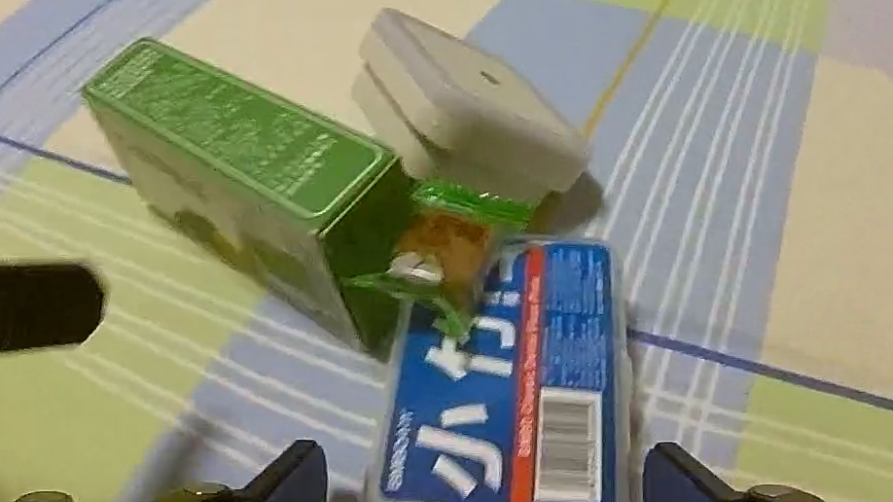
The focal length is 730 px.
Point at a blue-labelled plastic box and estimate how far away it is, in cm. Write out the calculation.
Position in the image: (511, 397)
Endpoints: (388, 406), (630, 412)
Size in pixels = sqrt((630 - 388)^2 + (412 - 406)^2) = 242 px
Physical size: about 5.2 cm
Depth = focal length * physical size / size in pixels = 730 * 5.2 / 242 = 15.7 cm
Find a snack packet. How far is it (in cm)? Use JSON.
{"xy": [443, 241], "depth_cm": 16.8}
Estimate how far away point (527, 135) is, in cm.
19.5
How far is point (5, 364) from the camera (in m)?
0.20
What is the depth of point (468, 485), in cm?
14.2
